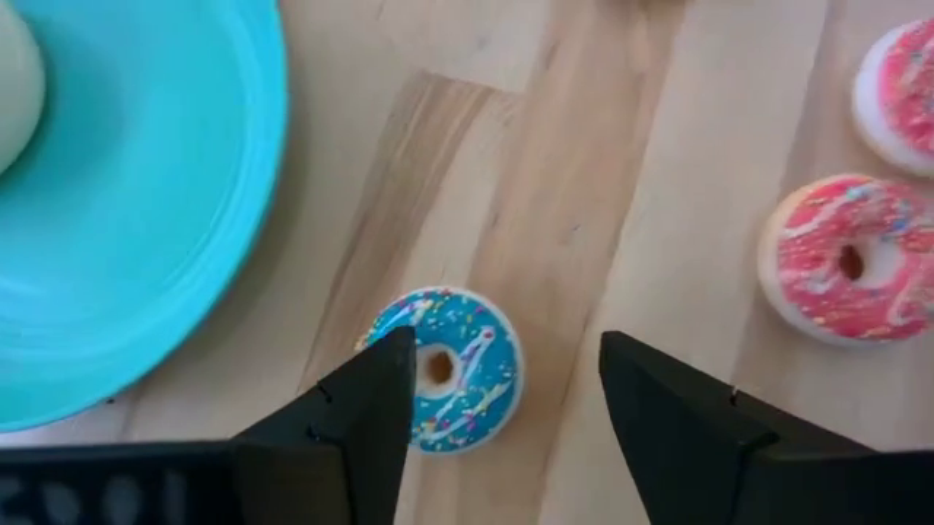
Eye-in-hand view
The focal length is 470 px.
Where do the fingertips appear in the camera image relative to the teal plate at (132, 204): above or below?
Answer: below
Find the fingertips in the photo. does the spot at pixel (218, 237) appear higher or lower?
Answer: higher
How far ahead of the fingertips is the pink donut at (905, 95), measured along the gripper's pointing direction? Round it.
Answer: 4 centimetres
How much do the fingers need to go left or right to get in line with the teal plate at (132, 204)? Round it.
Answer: 13 centimetres left
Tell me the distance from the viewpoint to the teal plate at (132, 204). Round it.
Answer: 17 centimetres
